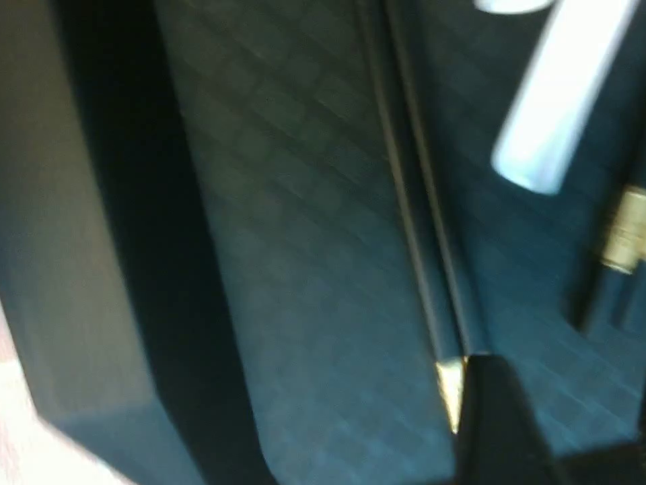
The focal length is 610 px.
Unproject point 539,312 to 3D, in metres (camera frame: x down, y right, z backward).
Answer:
(0.019, 0.058, -0.161)

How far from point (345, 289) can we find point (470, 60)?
64 millimetres

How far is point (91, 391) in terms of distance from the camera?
5.06 inches

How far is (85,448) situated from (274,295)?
0.054m

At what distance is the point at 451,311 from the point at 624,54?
77mm

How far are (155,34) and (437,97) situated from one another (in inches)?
2.65

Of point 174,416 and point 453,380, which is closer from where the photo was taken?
point 174,416

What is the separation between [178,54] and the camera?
0.142 meters

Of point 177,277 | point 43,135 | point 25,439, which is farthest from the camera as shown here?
point 25,439

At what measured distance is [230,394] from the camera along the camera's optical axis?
0.153 metres

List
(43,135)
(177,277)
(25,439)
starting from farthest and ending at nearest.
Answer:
(25,439) > (177,277) > (43,135)

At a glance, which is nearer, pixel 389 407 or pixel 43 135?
pixel 43 135

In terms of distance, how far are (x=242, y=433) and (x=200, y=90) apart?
8.6 centimetres

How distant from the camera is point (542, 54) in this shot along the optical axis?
5.65 inches

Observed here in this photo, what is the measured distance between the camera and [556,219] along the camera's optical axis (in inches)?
6.15

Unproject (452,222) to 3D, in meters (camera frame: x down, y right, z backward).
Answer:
(-0.005, 0.033, -0.154)

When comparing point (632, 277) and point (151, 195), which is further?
point (632, 277)

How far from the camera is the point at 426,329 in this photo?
16.0cm

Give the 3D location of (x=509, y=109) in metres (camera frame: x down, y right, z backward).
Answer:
(-0.033, 0.046, -0.149)

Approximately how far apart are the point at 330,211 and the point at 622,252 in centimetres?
7.7

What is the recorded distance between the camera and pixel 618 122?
0.497ft

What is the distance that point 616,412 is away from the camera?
0.169 m

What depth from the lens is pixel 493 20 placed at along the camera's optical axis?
5.70 inches
